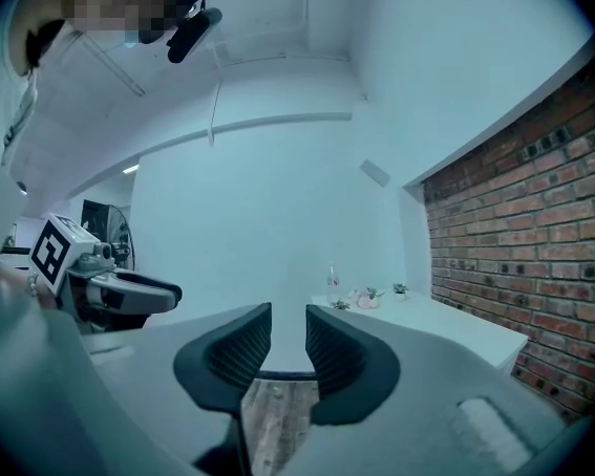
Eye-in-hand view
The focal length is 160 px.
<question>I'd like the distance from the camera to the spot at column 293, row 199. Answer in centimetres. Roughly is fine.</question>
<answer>~111 centimetres</answer>
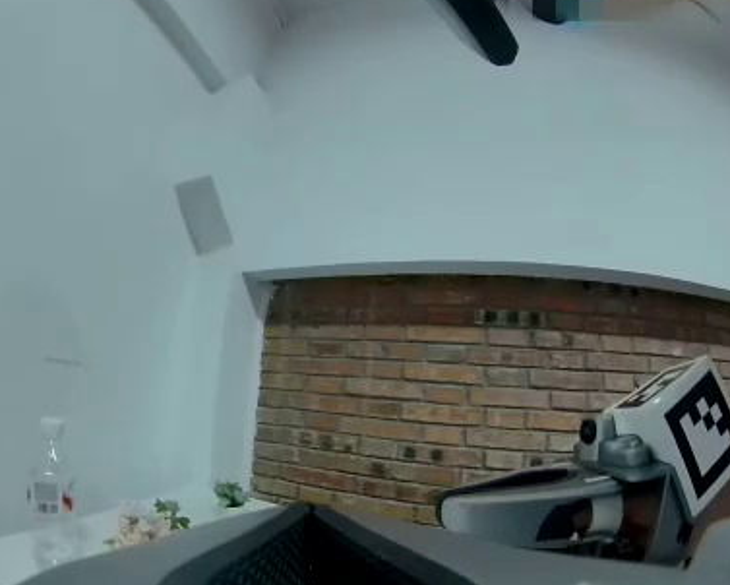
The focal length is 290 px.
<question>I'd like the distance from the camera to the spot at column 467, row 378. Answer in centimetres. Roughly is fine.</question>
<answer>~81 centimetres</answer>
